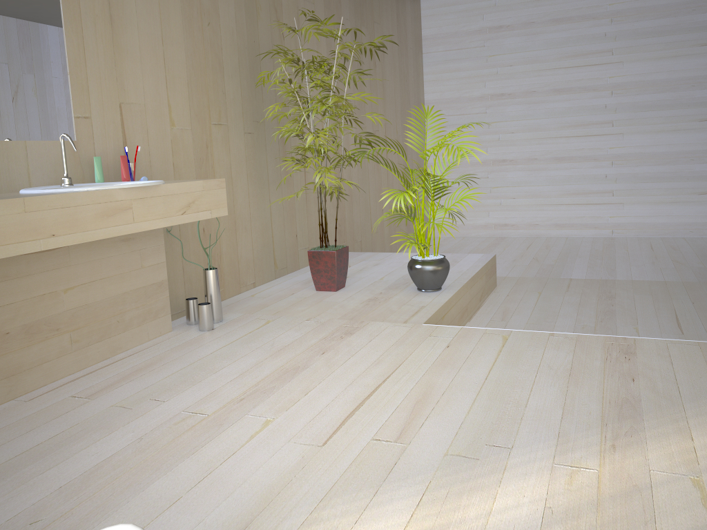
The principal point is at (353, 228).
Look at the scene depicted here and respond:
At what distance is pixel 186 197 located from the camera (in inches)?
104

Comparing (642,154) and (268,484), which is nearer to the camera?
(268,484)

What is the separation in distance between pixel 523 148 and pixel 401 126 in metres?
1.60

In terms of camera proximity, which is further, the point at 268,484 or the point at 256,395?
the point at 256,395

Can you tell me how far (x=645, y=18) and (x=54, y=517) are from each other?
7228 mm

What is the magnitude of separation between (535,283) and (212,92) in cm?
294

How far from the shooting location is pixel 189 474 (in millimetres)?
1688

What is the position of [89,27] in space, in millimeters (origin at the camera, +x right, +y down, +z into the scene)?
(-1222, -931, 2829)

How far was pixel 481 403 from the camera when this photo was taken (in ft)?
6.73

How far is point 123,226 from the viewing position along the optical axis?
2299mm

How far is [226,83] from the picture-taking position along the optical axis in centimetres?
383

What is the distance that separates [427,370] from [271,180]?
2309 millimetres

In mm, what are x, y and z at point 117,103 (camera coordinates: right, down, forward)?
(-1155, -612, 2984)

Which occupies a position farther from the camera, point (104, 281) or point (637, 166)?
point (637, 166)

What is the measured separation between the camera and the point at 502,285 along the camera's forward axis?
4967mm

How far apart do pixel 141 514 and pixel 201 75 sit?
2.66 metres

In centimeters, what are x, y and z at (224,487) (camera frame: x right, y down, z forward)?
(-34, 68, 161)

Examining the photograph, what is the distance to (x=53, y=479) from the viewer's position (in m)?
1.70

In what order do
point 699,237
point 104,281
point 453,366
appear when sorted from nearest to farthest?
point 453,366
point 104,281
point 699,237

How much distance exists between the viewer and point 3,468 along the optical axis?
5.84 ft

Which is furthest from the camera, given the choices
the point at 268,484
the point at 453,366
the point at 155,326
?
the point at 155,326

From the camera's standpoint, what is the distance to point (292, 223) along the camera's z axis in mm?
4606

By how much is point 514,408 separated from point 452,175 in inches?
236
